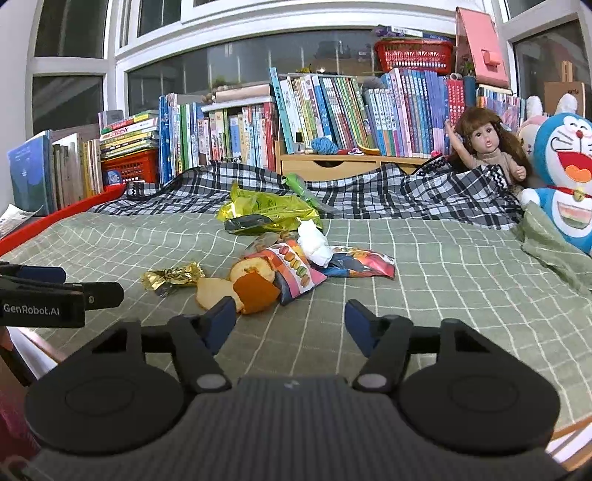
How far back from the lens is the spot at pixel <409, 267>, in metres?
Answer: About 0.297 metres.
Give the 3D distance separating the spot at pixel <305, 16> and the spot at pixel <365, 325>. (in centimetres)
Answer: Straight line: 92.9 centimetres.
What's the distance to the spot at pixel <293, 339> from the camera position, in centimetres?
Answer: Depth: 20.5 centimetres.
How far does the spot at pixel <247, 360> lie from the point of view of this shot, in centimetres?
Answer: Roughly 18.5 centimetres from the viewpoint.
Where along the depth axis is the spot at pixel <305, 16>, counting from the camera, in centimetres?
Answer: Roughly 66.9 centimetres.
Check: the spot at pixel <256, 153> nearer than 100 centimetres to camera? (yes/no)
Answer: yes
